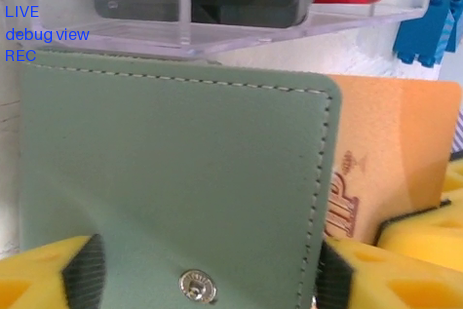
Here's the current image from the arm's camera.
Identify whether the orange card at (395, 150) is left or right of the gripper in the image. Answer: right
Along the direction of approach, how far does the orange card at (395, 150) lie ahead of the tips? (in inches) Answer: 0.3 inches
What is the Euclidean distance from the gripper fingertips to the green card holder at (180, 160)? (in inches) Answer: 1.1 inches
